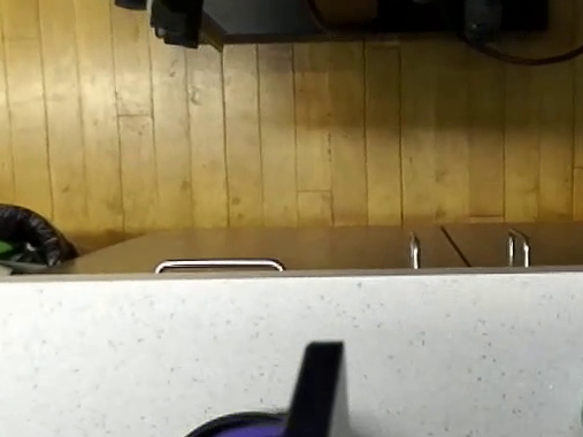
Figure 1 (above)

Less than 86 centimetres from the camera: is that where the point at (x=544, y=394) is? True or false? True.
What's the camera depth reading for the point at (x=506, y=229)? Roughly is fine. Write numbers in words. One hundred twenty-nine centimetres.
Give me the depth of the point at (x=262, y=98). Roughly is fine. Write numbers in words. One hundred forty-three centimetres.
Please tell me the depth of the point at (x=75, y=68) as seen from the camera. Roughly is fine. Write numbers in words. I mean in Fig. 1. One hundred forty-six centimetres.
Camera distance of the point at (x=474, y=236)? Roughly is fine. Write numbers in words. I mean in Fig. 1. One hundred seventeen centimetres.
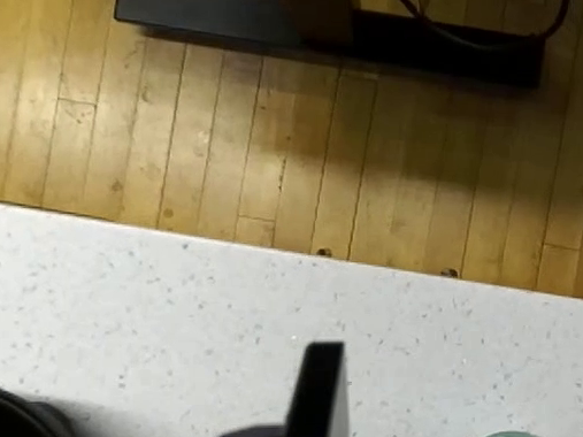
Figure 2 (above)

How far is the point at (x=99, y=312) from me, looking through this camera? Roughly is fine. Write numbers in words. Forty-three centimetres.
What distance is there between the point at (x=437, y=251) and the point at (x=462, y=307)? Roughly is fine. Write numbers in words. Eighty-five centimetres.
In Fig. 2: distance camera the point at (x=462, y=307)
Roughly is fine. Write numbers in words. Forty-two centimetres.
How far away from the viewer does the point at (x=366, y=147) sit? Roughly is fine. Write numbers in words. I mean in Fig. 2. One hundred twenty-eight centimetres.
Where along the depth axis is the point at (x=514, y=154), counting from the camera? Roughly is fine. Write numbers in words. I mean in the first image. One hundred thirty-eight centimetres.
